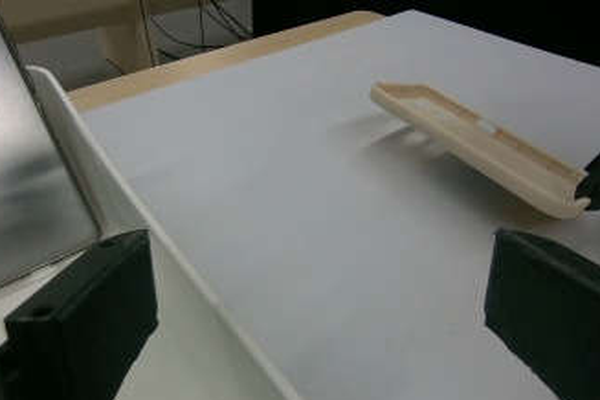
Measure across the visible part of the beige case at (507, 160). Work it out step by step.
Real size ≈ 17.3 cm
Edges: (372, 86), (588, 205)
Size in the image = √((588 − 372)² + (205 − 86)²) = 247 px
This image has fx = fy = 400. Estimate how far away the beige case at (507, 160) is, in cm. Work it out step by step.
Depth = focal length × real size / size in the image = 400 × 17.3 / 247 = 28.0 cm
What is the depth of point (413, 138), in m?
0.360
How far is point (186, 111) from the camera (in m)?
0.381
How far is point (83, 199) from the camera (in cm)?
24.3
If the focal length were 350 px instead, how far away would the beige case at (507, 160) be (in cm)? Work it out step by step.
Depth = focal length × real size / size in the image = 350 × 17.3 / 247 = 24.5 cm
